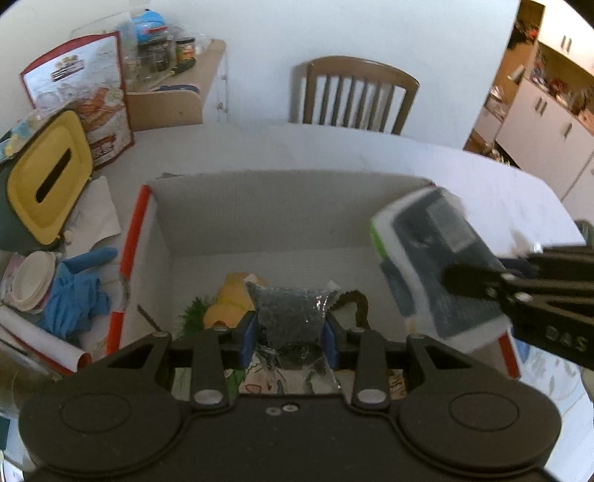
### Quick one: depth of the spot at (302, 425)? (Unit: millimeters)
50

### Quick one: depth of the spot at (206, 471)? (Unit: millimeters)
35

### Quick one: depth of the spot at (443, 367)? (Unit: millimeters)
76

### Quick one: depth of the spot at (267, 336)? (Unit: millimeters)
125

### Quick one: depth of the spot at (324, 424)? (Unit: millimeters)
50

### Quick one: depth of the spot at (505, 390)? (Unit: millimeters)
50

